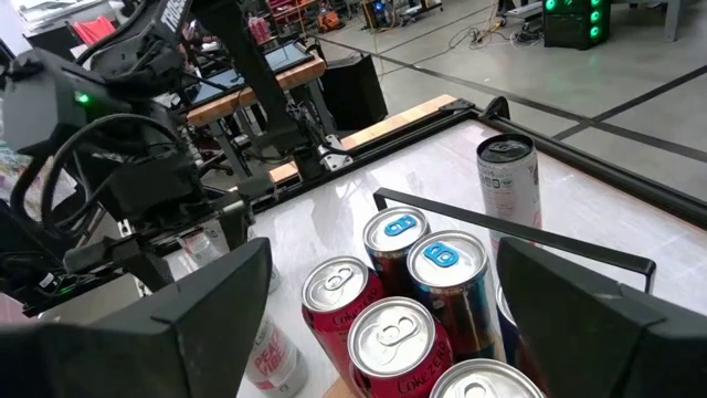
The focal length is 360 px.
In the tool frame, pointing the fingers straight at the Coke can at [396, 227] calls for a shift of 2.3 cm right and 6.3 cm down.
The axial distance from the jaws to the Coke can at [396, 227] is 15.6 cm.
